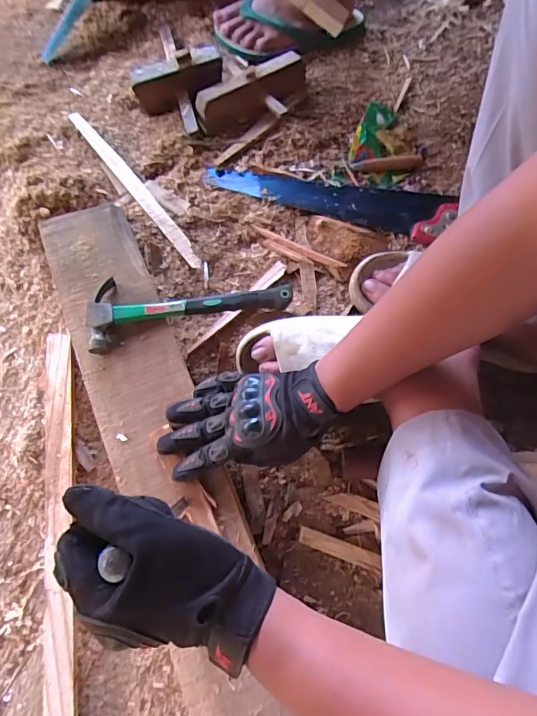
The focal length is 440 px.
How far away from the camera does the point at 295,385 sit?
18.39 inches

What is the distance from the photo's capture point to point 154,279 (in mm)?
629

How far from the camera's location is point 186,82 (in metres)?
0.710

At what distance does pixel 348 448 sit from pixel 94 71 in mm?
769

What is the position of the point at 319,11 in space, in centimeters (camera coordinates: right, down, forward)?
(7.7, -52.2, 66.9)

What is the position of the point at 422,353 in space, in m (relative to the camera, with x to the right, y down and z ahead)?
(0.134, -0.004, 0.387)

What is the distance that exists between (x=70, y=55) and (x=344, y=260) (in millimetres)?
636

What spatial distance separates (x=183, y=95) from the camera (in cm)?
72.2

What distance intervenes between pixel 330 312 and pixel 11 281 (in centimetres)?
47.8

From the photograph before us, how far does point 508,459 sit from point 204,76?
70.1 centimetres

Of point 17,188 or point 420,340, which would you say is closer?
point 420,340

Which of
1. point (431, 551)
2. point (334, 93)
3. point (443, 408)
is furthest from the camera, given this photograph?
point (334, 93)

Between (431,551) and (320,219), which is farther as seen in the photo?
(320,219)

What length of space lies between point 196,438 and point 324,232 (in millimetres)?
356

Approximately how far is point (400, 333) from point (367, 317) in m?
0.046

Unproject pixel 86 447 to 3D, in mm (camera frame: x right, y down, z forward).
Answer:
(-244, 120, 597)

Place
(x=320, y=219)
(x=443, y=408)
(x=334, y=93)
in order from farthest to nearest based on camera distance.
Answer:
1. (x=334, y=93)
2. (x=320, y=219)
3. (x=443, y=408)

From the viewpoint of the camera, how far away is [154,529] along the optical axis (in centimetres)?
27.1

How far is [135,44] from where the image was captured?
0.796 m

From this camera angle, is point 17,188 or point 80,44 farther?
point 80,44

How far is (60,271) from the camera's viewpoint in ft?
1.962

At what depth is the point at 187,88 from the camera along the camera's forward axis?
718mm

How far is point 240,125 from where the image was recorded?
2.373 ft
